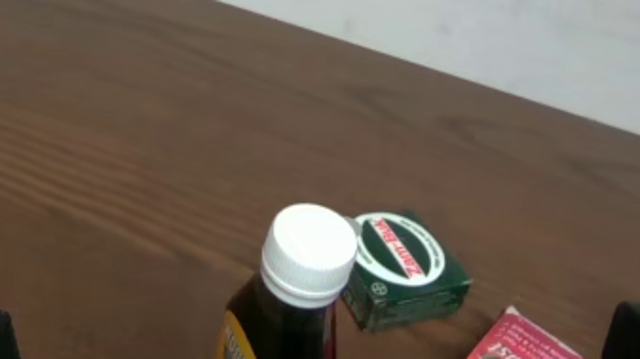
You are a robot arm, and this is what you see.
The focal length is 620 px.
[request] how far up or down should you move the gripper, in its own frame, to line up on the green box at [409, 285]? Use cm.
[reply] 14.2 down
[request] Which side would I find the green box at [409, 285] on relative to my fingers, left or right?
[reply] right
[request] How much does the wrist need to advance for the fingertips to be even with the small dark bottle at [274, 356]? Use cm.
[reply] 8.1
